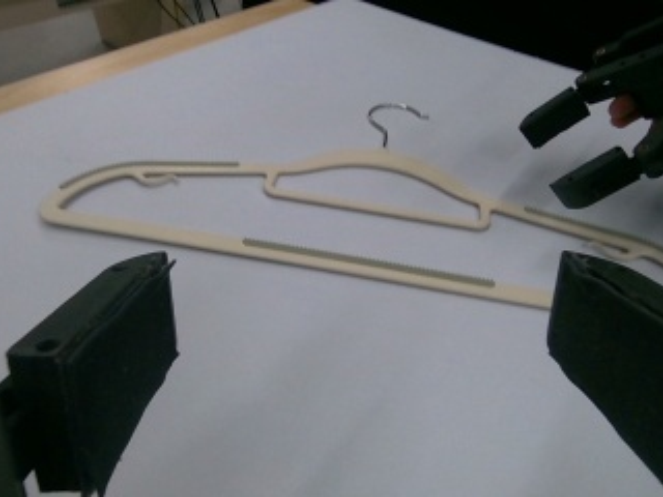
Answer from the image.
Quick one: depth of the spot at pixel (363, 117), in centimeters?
Around 38.9 centimeters.
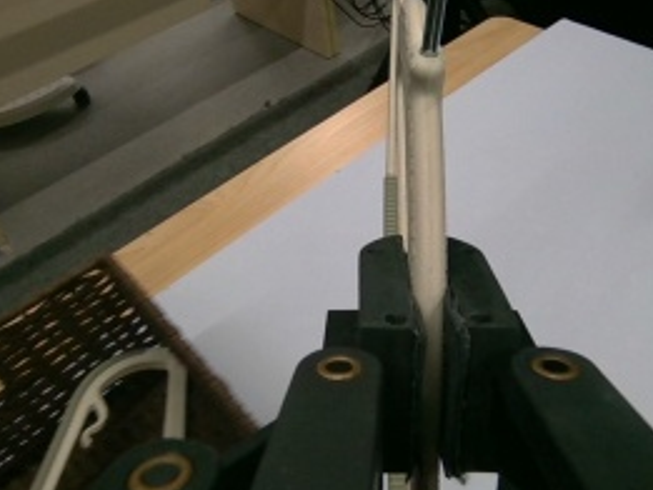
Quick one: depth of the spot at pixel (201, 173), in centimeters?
Around 153.9 centimeters.
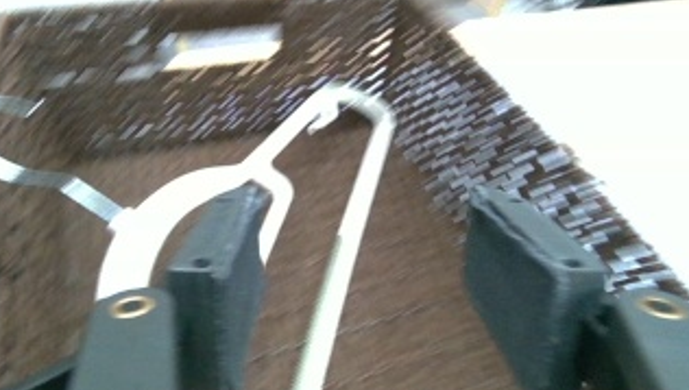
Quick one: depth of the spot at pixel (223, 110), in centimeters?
Around 35.5 centimeters.
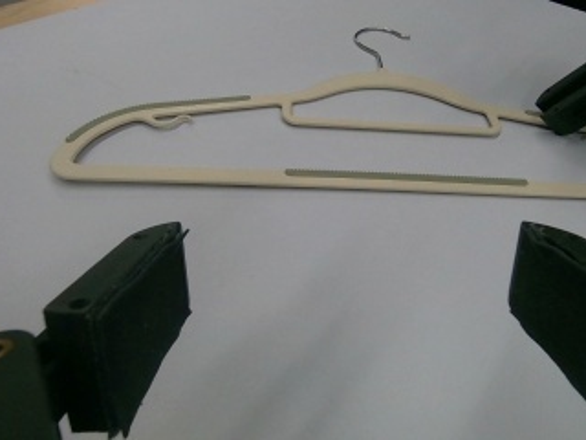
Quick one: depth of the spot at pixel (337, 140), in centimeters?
Around 26.3 centimeters.
